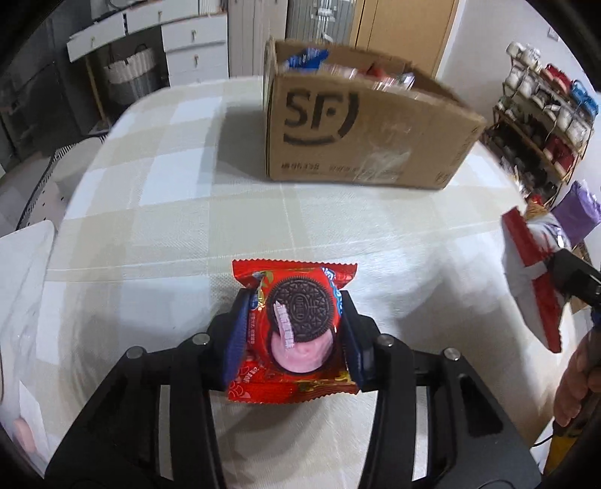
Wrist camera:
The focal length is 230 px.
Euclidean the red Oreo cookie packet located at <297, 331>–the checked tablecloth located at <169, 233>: 161 millimeters
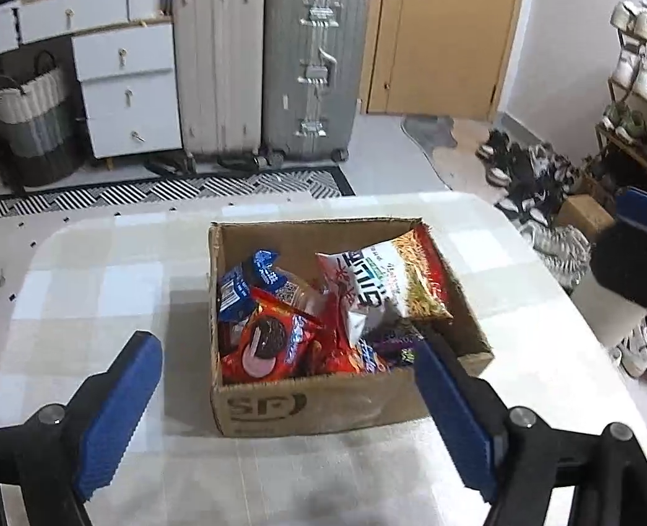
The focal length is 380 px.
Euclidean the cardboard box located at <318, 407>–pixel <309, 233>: 190 millimeters
